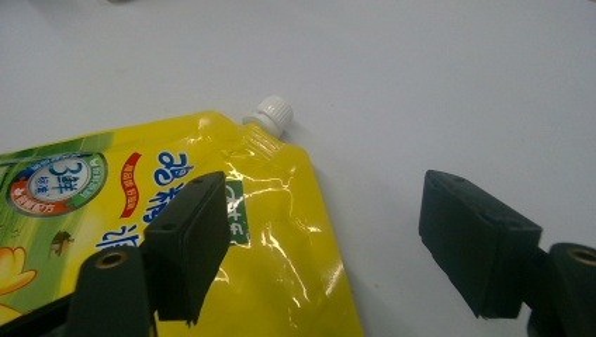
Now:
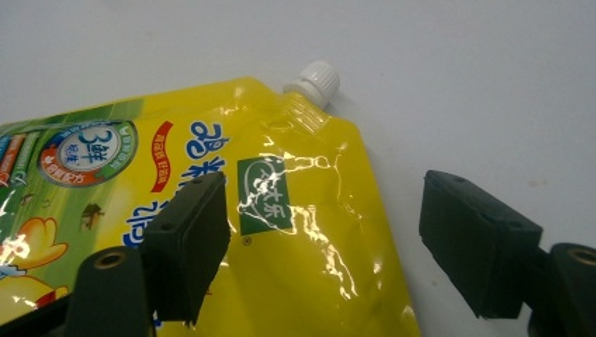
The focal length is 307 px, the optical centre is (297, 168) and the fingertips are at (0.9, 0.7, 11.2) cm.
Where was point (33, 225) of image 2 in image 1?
[2, 254]
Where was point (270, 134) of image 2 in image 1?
[231, 161]
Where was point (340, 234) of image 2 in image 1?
[292, 246]
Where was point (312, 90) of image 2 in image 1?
[268, 122]
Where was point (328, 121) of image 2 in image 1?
[282, 148]
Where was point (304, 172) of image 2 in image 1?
[260, 193]
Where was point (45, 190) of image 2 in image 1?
[14, 220]
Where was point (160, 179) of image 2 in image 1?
[129, 205]
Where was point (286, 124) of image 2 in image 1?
[245, 152]
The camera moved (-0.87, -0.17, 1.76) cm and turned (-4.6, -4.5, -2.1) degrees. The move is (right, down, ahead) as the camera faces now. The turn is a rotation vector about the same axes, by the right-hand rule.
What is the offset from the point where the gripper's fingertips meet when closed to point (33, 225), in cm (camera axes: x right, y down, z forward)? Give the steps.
Match in image 1: (2, 254)
Lens distortion: small, but there's too little parallax to triangulate reliably
Estimated depth ≈ 11.8 cm
Right of the camera ≈ -10.3 cm
Down from the camera ≈ 2.2 cm
Offset = (right, down, depth) - fingertips = (-10.3, 2.2, 11.8) - (0.9, 0.7, 11.2) = (-11.2, 1.5, 0.6) cm
Would the fingertips close on that exact spot? no
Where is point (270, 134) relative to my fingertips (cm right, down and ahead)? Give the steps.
Match in image 1: (231, 161)
Lens distortion: small
Without the rotation = (231, 161) rotated by (4.6, 4.5, 2.1) degrees = (256, 135)
Shift in x = 256 - 270 = -14 px
Pixels from centre = 256 - 297 = -41 px
Depth = (focal length · move right - pixels from centre · move ahead) / shift = (307 · (-0.87) - (-41) · 1.76) / (-14) = (-267.09 - (-72.16)) / (-14) = -194.93 / (-14) = 13.9 cm
Right of the camera = (x - centre x) · depth / focal length = (270 - 297) · 13.9 / 307 = -1.2 cm
Down from the camera = (y - centre y) · depth / focal length = (134 - 168) · 13.9 / 307 = -1.5 cm
Offset = (right, down, depth) - fingertips = (-1.2, -1.5, 13.9) - (0.9, 0.7, 11.2) = (-2.1, -2.2, 2.7) cm
Would the fingertips close on that exact spot? no
